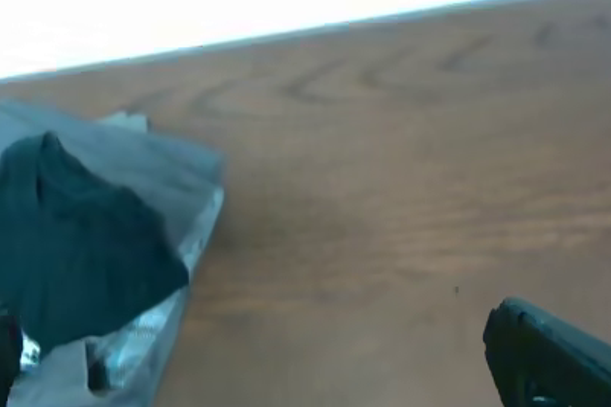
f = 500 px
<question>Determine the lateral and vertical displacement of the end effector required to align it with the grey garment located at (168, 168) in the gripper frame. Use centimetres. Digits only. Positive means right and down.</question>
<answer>[-8.3, 14.9]</answer>
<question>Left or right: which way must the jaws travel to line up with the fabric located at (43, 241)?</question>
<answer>left</answer>
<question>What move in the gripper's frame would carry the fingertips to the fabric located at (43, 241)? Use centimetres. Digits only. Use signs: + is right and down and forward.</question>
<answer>[-16.0, 15.4, 23.4]</answer>
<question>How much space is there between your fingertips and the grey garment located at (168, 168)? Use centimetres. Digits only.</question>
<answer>38.4</answer>
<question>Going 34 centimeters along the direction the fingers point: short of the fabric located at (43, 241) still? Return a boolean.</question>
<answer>False</answer>
